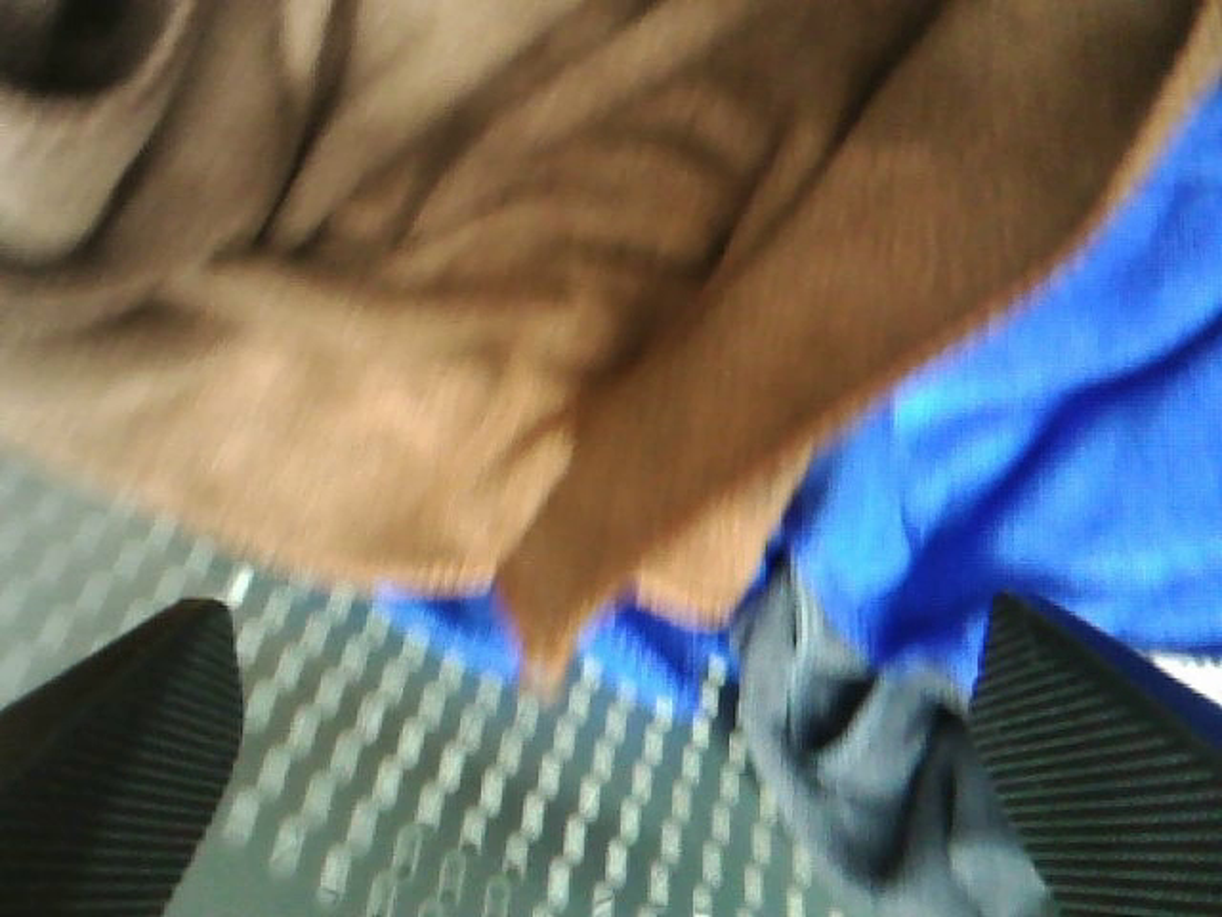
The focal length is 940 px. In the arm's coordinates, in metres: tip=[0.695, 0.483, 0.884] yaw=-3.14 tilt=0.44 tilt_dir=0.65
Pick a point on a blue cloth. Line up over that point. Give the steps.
Blue cloth: at (1032, 461)
Going straight down, the gripper lands at: (661, 546)
Gap right in the picture: about 0.054 m
Gap up in the picture: about -0.011 m (as if seen from straight overhead; perspective puts the point's pixel above the landing spot)
Picture right, in the arm's axes = (cos(yaw), sin(yaw)) = (cos(-3.14), sin(-3.14)) = (-1.000, -0.002)
Picture up, in the arm's axes = (-sin(yaw), cos(yaw)) = (0.002, -1.000)
Move = gap right * picture right + gap up * picture up = 0.054 * (-1.000, -0.002) + (-0.011) * (0.002, -1.000) = (-0.054, 0.011) m
New position = tip + move = (0.695, 0.483) + (-0.054, 0.011) = (0.641, 0.494) m
Distance to move = sqrt((-0.054)^2 + 0.011^2) = 0.055 m
Lined up before moving (within 0.02 m)? 0.055 >= 0.02, so no
